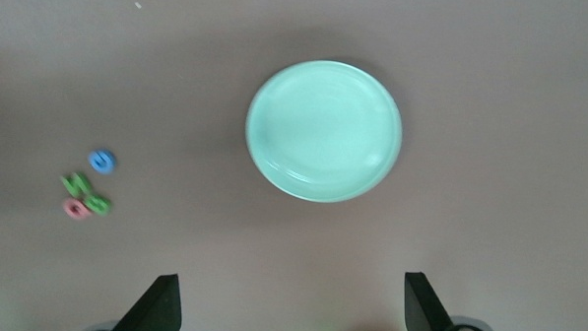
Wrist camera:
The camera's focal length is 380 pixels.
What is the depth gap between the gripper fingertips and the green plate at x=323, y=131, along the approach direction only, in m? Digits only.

0.360

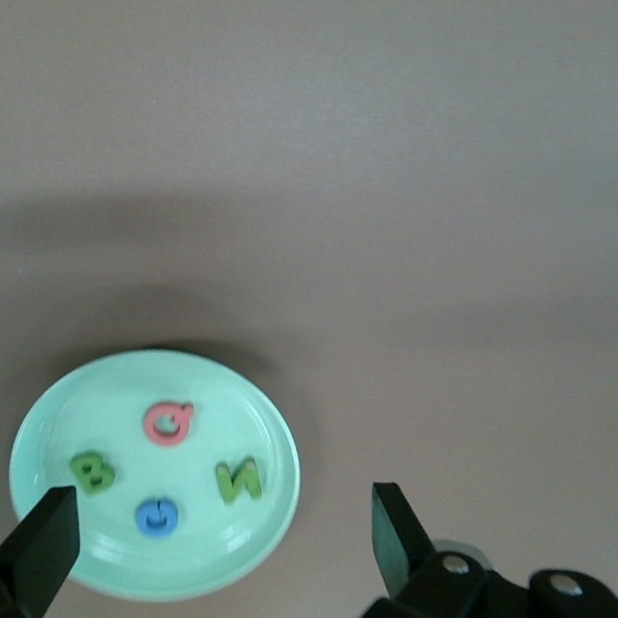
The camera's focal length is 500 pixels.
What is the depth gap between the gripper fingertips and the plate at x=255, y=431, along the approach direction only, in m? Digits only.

0.190

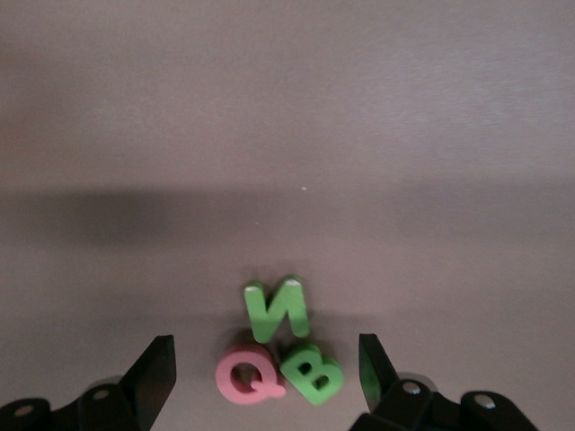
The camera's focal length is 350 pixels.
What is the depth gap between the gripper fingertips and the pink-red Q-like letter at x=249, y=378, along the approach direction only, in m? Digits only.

0.028

